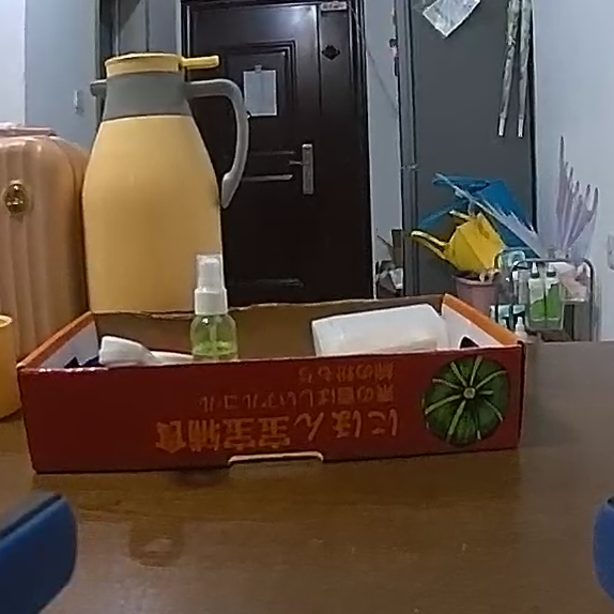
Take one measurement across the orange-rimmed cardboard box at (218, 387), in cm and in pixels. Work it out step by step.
Physical size: about 32.5 cm
Edge pixels: (21, 397), (523, 372)
Size in pixels = sqrt((523 - 21)^2 + (397 - 372)^2) = 503 px
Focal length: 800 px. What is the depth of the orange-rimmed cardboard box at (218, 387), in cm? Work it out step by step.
Depth = focal length * physical size / size in pixels = 800 * 32.5 / 503 = 51.7 cm
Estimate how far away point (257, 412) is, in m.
0.50
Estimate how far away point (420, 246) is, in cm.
323.9
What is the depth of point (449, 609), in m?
0.33
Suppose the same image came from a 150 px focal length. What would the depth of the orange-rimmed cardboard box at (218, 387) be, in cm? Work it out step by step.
Depth = focal length * physical size / size in pixels = 150 * 32.5 / 503 = 9.7 cm
